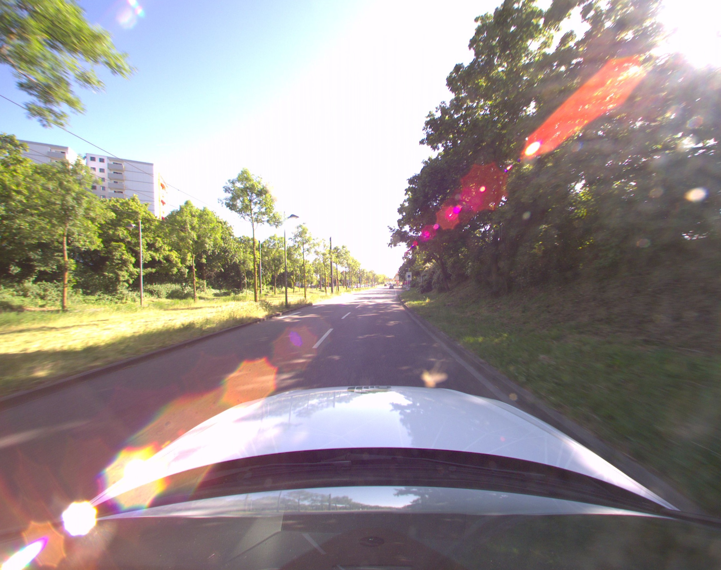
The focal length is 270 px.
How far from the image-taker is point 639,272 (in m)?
7.18

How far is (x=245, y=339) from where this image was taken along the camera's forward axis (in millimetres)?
7870

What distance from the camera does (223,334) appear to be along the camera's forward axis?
863 centimetres

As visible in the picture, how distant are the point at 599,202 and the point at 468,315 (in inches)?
222

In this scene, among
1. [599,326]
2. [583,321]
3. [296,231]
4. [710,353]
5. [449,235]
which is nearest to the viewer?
[710,353]

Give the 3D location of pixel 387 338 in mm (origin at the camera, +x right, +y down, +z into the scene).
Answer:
(636, 1563, 7695)

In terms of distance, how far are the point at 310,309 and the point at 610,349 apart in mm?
15583

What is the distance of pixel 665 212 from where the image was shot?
6724 millimetres

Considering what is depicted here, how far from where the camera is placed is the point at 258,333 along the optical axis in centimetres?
900

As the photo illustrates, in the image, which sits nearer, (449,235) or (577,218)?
(577,218)

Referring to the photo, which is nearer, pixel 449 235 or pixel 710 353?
pixel 710 353

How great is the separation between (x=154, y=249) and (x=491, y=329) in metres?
42.8

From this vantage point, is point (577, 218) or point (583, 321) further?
point (577, 218)

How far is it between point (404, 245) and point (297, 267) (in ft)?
133

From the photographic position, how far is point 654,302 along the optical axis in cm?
553

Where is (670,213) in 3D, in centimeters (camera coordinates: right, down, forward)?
(746, -170, 661)

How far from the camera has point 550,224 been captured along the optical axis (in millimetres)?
9860

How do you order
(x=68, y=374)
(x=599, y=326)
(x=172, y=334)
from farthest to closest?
(x=172, y=334), (x=599, y=326), (x=68, y=374)

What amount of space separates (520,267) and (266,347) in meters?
10.5

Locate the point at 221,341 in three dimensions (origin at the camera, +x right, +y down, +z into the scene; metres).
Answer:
(-4.06, 1.63, 7.61)

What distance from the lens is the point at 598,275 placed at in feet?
27.5

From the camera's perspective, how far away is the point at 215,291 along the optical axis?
48.0m

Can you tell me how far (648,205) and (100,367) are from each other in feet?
42.3
